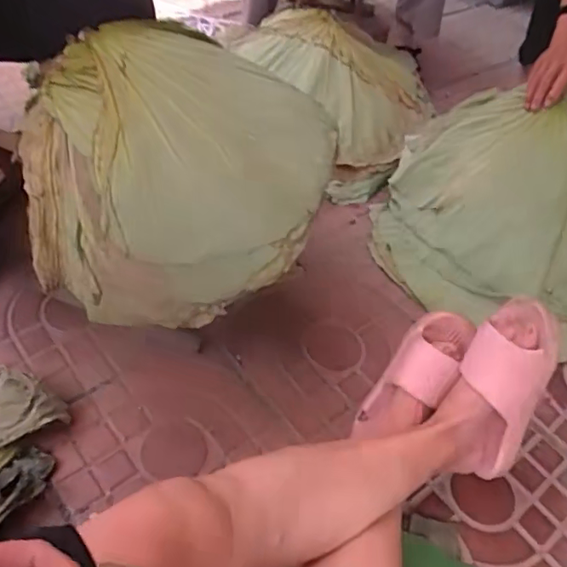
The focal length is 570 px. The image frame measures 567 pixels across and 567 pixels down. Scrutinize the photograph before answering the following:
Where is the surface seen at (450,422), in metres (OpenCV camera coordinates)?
(0.200, 0.166, 0.683)

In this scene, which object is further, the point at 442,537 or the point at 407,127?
the point at 407,127

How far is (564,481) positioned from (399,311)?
370 millimetres

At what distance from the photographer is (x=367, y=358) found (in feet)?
3.20

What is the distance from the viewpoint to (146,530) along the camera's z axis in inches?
17.40

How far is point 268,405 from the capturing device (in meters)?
0.90

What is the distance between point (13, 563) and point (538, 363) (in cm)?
55.8

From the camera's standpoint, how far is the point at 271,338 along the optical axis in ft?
3.23

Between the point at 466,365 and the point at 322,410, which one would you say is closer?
the point at 466,365

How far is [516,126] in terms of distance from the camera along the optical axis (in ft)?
3.53

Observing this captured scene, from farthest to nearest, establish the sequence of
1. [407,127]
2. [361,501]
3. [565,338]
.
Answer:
[407,127], [565,338], [361,501]

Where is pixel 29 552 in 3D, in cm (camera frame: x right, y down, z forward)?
(-14.8, 15.7, 33.3)

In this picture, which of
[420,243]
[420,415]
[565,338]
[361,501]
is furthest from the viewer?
[420,243]

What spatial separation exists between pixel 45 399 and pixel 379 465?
0.48m

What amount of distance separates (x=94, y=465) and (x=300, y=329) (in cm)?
39.6

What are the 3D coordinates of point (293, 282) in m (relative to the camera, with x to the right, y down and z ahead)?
(0.018, -0.002, 1.056)

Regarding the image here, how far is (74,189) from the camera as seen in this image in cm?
70.1

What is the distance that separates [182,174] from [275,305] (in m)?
0.37

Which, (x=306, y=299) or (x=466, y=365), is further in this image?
(x=306, y=299)

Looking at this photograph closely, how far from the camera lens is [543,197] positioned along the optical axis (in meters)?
1.03

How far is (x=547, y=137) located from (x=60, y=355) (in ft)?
3.08

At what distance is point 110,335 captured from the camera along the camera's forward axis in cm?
99.2

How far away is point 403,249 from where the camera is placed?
1162 millimetres
